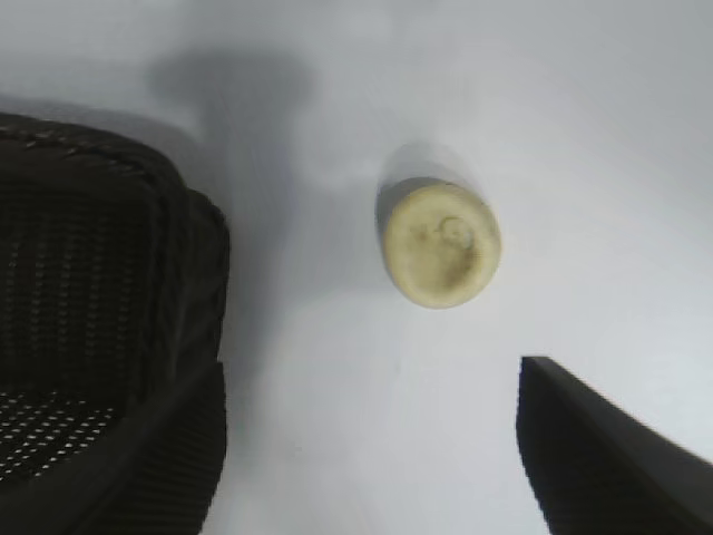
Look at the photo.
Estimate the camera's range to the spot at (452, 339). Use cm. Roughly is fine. Close to 31 cm.
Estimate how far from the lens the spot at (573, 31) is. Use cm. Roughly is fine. Estimated at 29 cm.
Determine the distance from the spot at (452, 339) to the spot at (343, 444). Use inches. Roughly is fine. The distance is about 3 in.
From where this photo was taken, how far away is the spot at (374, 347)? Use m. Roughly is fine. Looks like 0.32 m.
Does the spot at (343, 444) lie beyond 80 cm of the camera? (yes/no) no
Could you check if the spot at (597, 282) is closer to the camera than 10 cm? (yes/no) no
